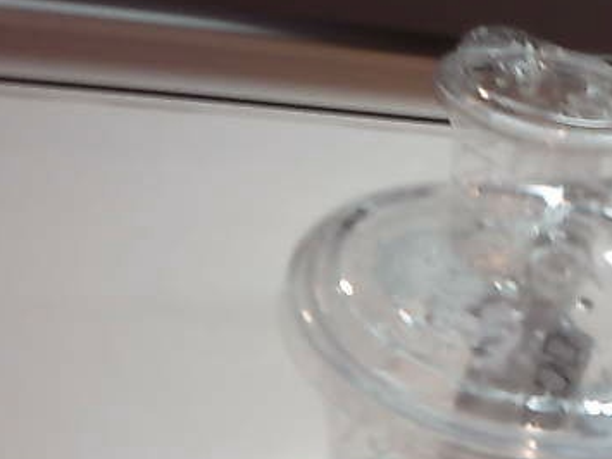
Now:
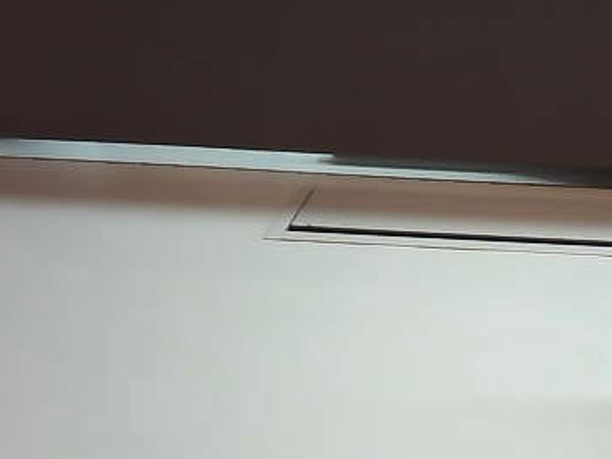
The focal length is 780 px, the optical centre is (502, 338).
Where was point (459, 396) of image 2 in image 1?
[143, 293]
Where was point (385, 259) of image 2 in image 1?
[57, 121]
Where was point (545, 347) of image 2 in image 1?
[261, 233]
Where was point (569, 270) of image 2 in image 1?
[299, 142]
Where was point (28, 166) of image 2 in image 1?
out of view
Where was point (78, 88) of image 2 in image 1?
out of view
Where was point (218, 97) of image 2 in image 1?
out of view
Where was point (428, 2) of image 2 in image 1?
out of view
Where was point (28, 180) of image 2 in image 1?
out of view
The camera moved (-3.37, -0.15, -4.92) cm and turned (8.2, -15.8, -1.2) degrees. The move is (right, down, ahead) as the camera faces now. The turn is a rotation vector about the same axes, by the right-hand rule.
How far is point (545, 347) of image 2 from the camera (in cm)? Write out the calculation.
Match in image 1: (261, 233)
Lens distortion: small
Without the rotation = (261, 233) rotated by (-8.2, 15.8, 1.2) degrees = (486, 345)
Parallax in x = 486 − 545 = -59 px
Pixels from centre = 486 − 502 = -16 px
Depth = (focal length × move right − pixels from centre × move ahead) / parallax = (780 × (-3.37) − (-16) × (-4.92)) / (-59) = (-2628.6 − 78.72) / (-59) = -2707.32 / (-59) = 45.9 cm
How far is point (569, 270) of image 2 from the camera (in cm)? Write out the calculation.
Match in image 1: (299, 142)
Lens distortion: small
Without the rotation = (299, 142) rotated by (-8.2, 15.8, 1.2) degrees = (524, 260)
Parallax in x = 524 − 569 = -45 px
Pixels from centre = 524 − 502 = 22 px
Depth = (focal length × move right − pixels from centre × move ahead) / parallax = (780 × (-3.37) − 22 × (-4.92)) / (-45) = (-2628.6 − (-108.24)) / (-45) = -2520.36 / (-45) = 56.0 cm
